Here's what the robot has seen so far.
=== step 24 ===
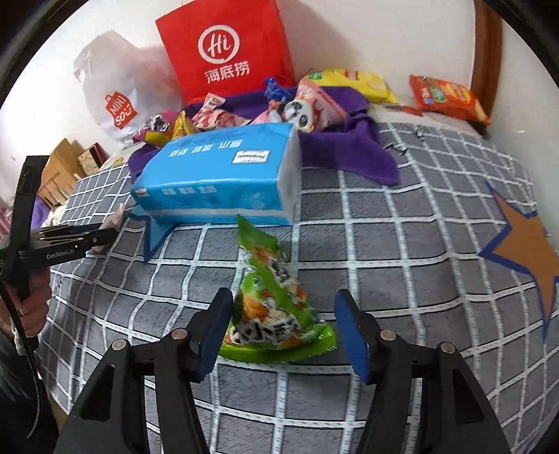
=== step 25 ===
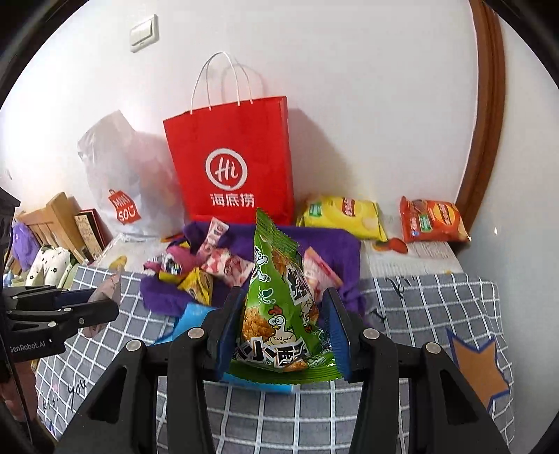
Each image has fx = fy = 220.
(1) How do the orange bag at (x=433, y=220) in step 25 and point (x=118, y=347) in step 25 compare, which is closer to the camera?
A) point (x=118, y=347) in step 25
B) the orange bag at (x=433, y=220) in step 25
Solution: A) point (x=118, y=347) in step 25
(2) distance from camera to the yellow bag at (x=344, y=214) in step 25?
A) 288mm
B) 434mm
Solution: B) 434mm
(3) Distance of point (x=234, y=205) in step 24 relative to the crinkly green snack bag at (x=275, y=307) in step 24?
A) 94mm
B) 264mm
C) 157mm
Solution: A) 94mm
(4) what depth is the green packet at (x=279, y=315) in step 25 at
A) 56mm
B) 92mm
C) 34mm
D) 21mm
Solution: B) 92mm
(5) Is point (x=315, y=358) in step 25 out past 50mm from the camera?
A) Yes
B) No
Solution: A) Yes
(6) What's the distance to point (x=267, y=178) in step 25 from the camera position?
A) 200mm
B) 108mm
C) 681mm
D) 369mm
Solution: D) 369mm
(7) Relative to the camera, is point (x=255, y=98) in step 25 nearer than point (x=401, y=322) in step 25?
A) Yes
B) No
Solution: B) No
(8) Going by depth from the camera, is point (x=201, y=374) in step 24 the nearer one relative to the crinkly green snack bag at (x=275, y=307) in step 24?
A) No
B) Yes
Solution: B) Yes
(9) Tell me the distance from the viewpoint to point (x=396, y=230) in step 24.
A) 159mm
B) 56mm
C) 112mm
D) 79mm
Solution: A) 159mm
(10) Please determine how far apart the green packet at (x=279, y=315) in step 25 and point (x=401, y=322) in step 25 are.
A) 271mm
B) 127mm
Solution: A) 271mm
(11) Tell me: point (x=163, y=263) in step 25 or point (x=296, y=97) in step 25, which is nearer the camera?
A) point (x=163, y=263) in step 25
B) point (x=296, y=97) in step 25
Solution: A) point (x=163, y=263) in step 25
